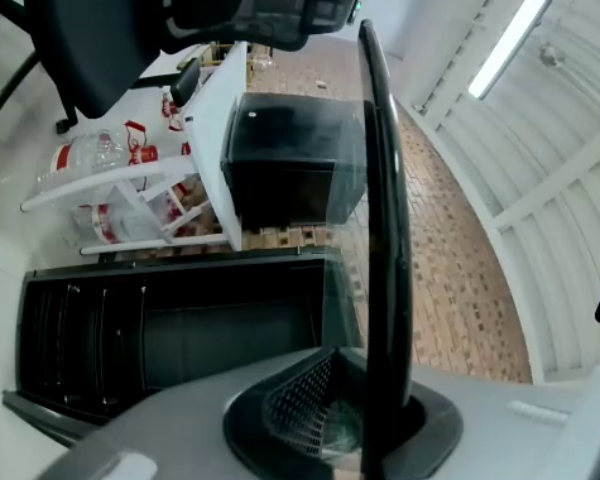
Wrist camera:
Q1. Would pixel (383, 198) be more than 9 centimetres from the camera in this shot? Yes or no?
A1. No.

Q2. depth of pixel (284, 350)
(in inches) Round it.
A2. 23 inches.

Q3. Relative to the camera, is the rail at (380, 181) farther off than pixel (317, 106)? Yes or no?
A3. No.

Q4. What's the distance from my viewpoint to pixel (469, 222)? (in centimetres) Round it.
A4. 106 centimetres.

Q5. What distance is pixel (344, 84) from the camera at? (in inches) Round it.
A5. 75 inches.

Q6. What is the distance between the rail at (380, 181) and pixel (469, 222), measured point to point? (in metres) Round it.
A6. 1.55 metres.

